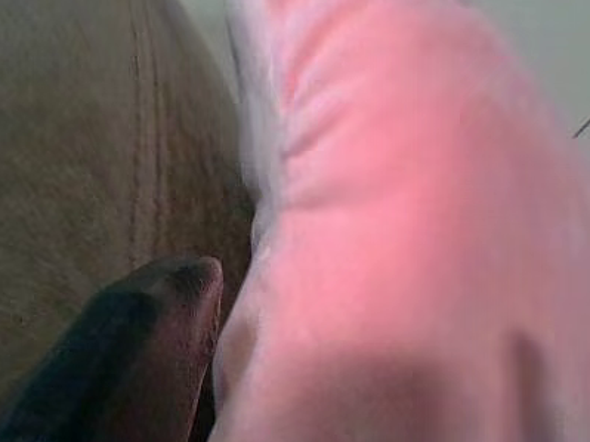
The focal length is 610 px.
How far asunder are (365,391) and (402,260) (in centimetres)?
3.1

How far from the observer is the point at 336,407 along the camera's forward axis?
0.406 ft

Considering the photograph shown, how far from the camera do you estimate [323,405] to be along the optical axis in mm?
123

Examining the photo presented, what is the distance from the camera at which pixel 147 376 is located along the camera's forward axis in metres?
0.077

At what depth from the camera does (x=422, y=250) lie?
0.140 m

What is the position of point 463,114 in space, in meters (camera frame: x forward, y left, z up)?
(0.160, -0.045, 0.029)

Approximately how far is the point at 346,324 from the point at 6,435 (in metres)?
0.075

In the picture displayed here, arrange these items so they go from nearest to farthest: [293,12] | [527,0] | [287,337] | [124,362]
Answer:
[124,362], [287,337], [293,12], [527,0]

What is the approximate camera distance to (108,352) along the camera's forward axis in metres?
0.073

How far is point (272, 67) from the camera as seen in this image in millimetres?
181

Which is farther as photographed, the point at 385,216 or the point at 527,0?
the point at 527,0

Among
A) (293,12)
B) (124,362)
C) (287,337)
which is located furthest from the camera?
(293,12)

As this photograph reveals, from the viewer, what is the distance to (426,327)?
12.9cm

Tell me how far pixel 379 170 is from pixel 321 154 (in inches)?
0.71

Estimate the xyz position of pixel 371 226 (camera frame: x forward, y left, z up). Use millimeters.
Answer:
(145, -19, -1)

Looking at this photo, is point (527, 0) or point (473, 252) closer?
point (473, 252)

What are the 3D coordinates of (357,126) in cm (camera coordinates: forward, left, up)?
(16.0, -1.7, 2.5)

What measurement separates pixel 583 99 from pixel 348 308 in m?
0.421

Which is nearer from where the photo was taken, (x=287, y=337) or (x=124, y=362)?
(x=124, y=362)

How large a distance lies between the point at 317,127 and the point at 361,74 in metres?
0.020

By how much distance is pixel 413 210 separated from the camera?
14.5 centimetres

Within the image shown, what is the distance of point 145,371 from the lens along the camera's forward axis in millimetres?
77
